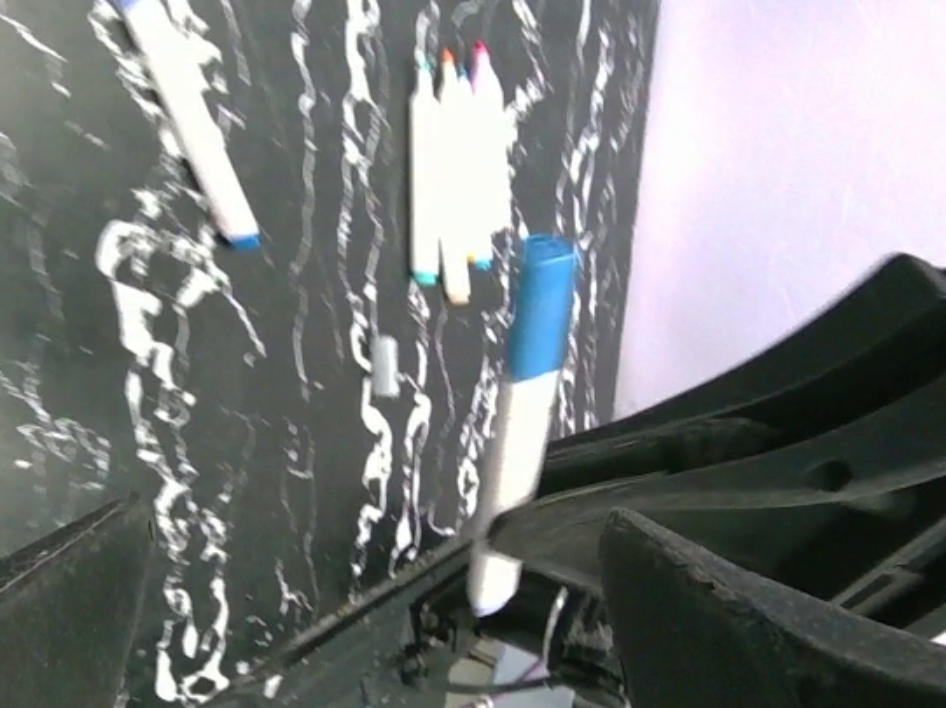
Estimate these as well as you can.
For a two-finger grasp, how wide is the blue pen cap at x=549, y=254? Give it in centimetres.
1.2
Which has more distance from the camera: the white-barrelled pen at x=427, y=138 or the blue pen cap at x=549, y=254?
white-barrelled pen
How long is the blue pen cap at x=549, y=254, measured along its longest visible side? Give it in centimetres.
3.0
